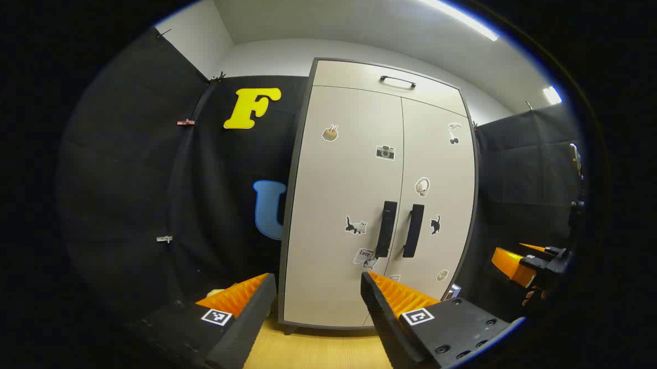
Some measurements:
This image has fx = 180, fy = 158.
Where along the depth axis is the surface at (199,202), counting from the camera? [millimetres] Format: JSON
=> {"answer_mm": 728}
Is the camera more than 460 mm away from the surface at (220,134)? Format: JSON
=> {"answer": true}
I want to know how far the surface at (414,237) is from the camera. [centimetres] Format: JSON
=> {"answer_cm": 35.8}
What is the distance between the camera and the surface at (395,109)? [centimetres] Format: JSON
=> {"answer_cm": 42.6}
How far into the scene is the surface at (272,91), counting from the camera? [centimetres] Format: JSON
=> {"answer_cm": 83.8}
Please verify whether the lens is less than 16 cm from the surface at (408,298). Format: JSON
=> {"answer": true}
